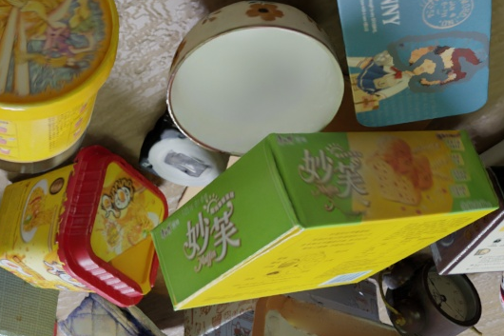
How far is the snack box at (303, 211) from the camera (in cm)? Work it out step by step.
Edges: (151, 235), (490, 180)
Physical span ≈ 25.7 cm
Span in pixels = √((490 − 151)² + (235 − 180)²) = 343 px
Focal length ≈ 870 px
Distance from the camera = focal length × physical span / span in pixels = 870 × 25.7 / 343 = 65.2 cm
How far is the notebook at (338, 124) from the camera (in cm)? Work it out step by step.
Edges: (177, 202), (430, 121)
Physical span ≈ 21.9 cm
Span in pixels = √((430 − 177)² + (202 − 121)²) = 266 px
Distance from the camera = focal length × physical span / span in pixels = 870 × 21.9 / 266 = 71.6 cm
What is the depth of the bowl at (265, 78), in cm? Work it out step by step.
Edges: (168, 79), (344, 79)
Physical span ≈ 11.6 cm
Span in pixels = 344 − 168 = 176 px
Distance from the camera = focal length × physical span / span in pixels = 870 × 11.6 / 176 = 57.3 cm
